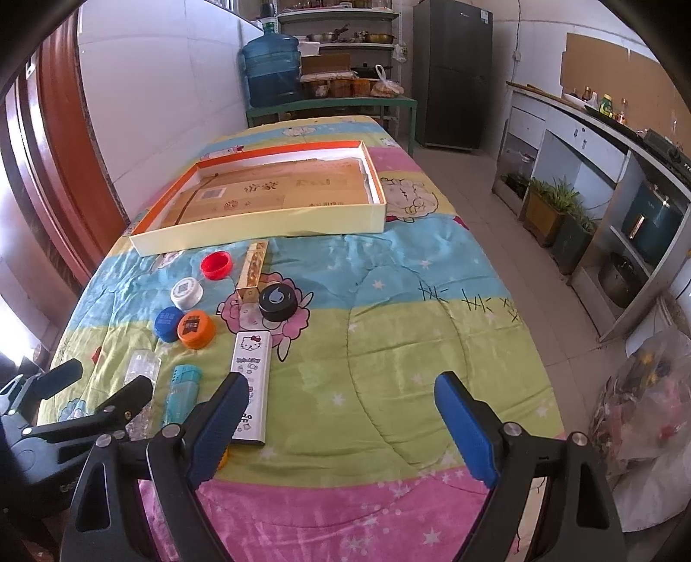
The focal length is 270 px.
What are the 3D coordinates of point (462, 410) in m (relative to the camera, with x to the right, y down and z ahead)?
(0.042, 0.038, 0.081)

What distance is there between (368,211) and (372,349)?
0.133 metres

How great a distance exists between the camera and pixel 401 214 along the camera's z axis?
0.284 m

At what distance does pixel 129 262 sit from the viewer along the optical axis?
9.96 inches

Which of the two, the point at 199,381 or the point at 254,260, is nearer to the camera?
the point at 199,381

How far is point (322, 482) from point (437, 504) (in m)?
0.067

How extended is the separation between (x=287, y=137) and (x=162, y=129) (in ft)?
1.003

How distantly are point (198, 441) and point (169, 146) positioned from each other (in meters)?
0.659

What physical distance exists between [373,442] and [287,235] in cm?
20.4

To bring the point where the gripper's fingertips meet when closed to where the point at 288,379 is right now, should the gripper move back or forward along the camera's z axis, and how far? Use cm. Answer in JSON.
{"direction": "forward", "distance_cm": 3.5}

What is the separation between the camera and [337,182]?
0.329 meters

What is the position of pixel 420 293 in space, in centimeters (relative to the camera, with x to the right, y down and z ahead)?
(6.2, -0.6, 20.7)

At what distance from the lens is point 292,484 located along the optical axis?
12.1cm

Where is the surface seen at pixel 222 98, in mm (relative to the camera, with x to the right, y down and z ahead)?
(-442, -738, 682)

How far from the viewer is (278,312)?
7.45 inches

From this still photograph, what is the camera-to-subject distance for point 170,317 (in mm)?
184

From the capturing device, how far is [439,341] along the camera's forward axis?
0.179 m

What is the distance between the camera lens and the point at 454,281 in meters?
0.215

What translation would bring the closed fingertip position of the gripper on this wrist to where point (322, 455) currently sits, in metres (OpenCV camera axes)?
(-0.013, 0.051, 0.004)

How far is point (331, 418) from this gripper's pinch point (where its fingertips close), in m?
0.038

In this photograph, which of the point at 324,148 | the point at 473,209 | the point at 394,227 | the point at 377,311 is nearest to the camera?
the point at 377,311

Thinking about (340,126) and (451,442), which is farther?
(340,126)

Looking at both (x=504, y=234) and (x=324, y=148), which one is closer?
(x=324, y=148)

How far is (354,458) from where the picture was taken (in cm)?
13.1

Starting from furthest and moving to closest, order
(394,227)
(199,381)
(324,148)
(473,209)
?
(473,209) → (324,148) → (394,227) → (199,381)

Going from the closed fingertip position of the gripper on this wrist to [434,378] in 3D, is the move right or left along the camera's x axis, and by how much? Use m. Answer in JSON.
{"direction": "right", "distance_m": 0.058}
